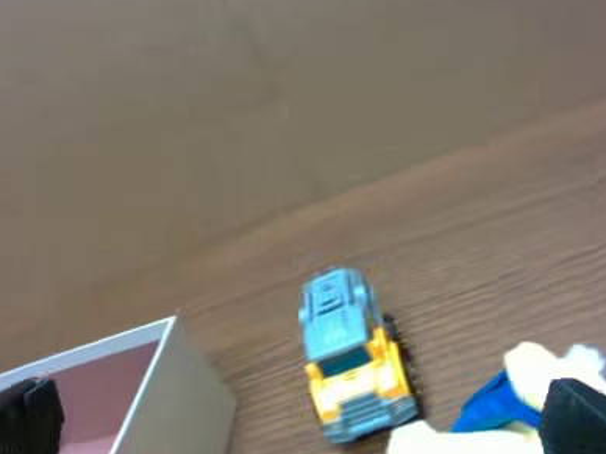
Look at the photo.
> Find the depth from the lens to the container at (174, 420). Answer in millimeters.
307
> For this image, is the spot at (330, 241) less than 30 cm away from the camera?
nope
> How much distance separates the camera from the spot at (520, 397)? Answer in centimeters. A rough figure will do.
21
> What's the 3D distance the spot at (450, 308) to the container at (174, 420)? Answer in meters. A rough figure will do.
0.21
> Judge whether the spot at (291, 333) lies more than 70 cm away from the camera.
nope
